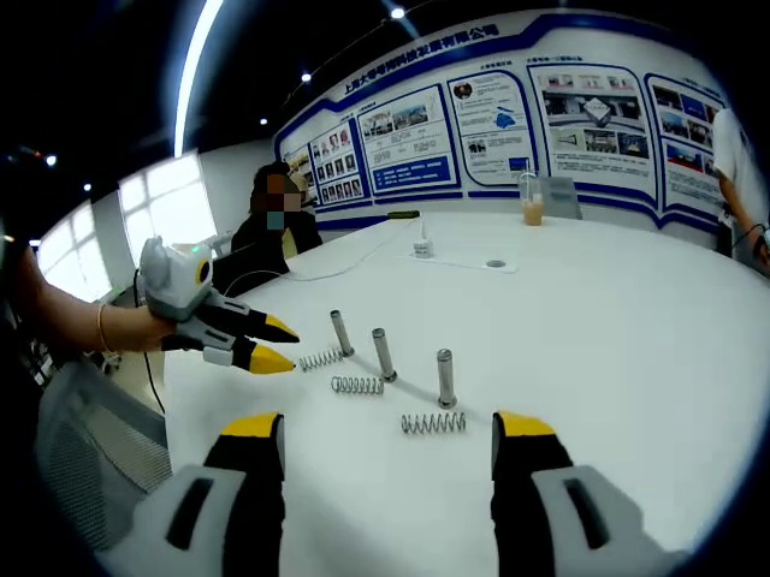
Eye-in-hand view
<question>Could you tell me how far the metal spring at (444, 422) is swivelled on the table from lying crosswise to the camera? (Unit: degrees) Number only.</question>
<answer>8</answer>
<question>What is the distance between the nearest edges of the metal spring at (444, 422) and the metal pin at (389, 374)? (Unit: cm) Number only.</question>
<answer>4.9</answer>
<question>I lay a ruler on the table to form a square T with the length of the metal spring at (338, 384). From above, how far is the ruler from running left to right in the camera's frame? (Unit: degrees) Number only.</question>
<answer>76</answer>
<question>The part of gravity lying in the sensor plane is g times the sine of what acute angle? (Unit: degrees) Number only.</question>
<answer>67</answer>
